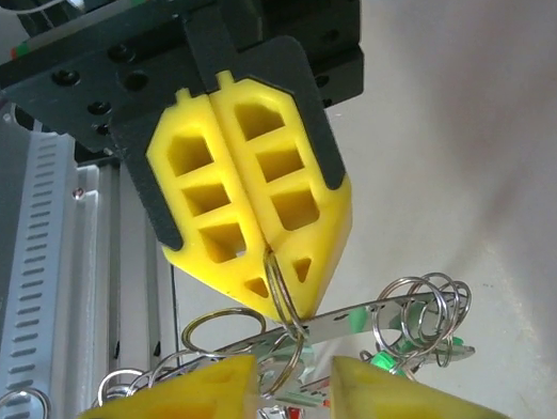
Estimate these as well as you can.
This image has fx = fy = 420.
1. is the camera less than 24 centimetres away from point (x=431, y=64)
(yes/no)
No.
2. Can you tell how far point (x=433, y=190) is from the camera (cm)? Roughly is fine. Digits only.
34
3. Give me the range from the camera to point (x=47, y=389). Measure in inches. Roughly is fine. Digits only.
11
